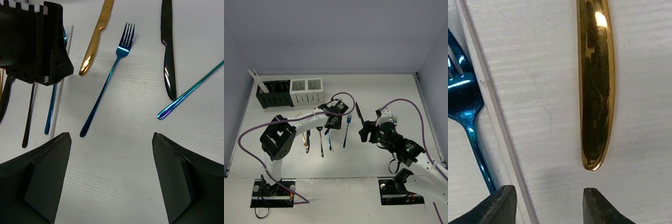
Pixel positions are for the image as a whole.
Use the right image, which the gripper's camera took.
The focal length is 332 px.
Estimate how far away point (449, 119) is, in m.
0.165
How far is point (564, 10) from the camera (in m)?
0.147
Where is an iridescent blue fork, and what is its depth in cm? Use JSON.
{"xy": [455, 87], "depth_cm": 15.7}
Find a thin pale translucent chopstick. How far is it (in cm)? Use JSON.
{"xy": [501, 142], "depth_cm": 16.9}
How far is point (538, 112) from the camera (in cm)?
16.4
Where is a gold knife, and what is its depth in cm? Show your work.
Pixel: (594, 66)
Edges: (578, 59), (613, 58)
Apparent span = sqrt((613 - 578)^2 + (59 - 58)^2) = 35 px
True span: about 1.6 cm
Depth = focal length * true span / apparent span = 332 * 1.6 / 35 = 15.2 cm
